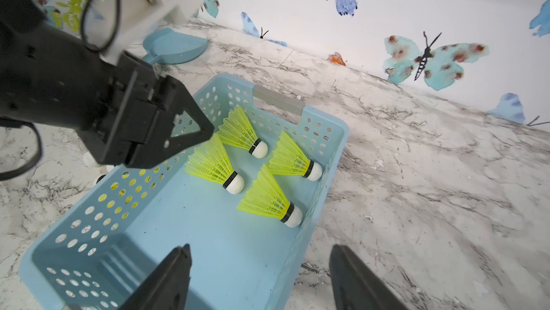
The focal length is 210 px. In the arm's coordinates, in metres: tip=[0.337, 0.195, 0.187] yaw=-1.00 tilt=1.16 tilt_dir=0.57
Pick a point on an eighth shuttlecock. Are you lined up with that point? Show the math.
Eighth shuttlecock: pixel (289, 162)
Spot straight below the gripper: (254, 301)
Error right in the image: about 0.048 m
Error up in the image: about 0.143 m
Image right, in the arm's axes = (cos(yaw), sin(yaw)) = (cos(-1.00), sin(-1.00)) = (0.540, -0.841)
Image up, in the arm's axes = (-sin(yaw), cos(yaw)) = (0.841, 0.540)
Move = error right * image right + error up * image up = 0.048 * (0.540, -0.841) + 0.143 * (0.841, 0.540) = (0.146, 0.037) m
New position = tip + move = (0.337, 0.195) + (0.146, 0.037) = (0.483, 0.232) m
Length of the move = sqrt(0.146^2 + 0.037^2) = 0.151 m
Lined up (within 0.02 m)? 0.151 >= 0.02, so no
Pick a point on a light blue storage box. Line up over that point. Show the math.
Light blue storage box: pixel (170, 209)
Spot straight below the gripper: (254, 301)
Error right in the image: about -0.114 m
Error up in the image: about 0.092 m
Image right, in the arm's axes = (cos(yaw), sin(yaw)) = (cos(-1.00), sin(-1.00)) = (0.540, -0.841)
Image up, in the arm's axes = (-sin(yaw), cos(yaw)) = (0.841, 0.540)
Move = error right * image right + error up * image up = -0.114 * (0.540, -0.841) + 0.092 * (0.841, 0.540) = (0.016, 0.146) m
New position = tip + move = (0.337, 0.195) + (0.016, 0.146) = (0.353, 0.341) m
Length of the move = sqrt(0.016^2 + 0.146^2) = 0.147 m
Lined up already (within 0.02 m)? 0.147 >= 0.02, so no
